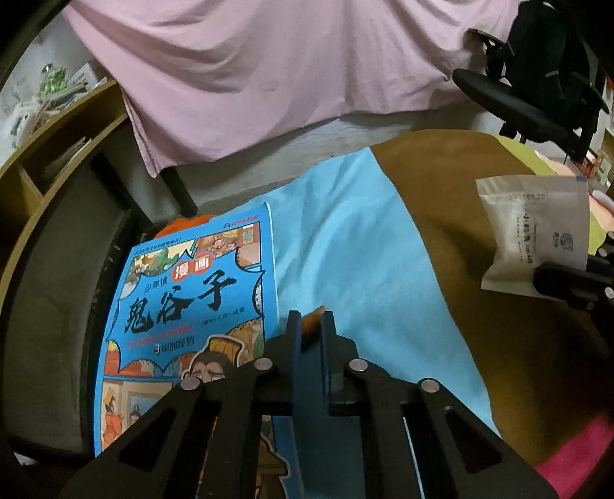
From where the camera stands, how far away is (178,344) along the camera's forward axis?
0.386ft

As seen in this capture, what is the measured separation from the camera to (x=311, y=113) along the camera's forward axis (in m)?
0.74

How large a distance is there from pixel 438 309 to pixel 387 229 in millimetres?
50

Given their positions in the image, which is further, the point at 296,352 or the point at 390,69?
the point at 390,69

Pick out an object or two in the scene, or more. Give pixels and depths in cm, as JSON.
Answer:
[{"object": "small orange scrap", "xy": [312, 326], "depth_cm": 10.8}]

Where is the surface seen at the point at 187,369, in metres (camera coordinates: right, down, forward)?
(-0.066, 0.060, 0.107)

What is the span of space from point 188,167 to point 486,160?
0.97 meters

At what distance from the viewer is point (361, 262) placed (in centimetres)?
11.5

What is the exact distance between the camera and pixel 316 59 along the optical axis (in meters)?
0.57

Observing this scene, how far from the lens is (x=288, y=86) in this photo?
635 mm

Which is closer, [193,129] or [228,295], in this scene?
[228,295]

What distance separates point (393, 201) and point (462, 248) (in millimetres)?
49

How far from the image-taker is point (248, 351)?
0.358 feet

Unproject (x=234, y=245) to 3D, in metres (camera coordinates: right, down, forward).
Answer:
(-0.048, -0.009, 0.148)

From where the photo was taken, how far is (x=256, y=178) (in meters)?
0.95

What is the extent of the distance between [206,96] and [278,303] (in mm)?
789

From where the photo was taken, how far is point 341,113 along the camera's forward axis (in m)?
0.76

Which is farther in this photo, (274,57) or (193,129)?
(193,129)
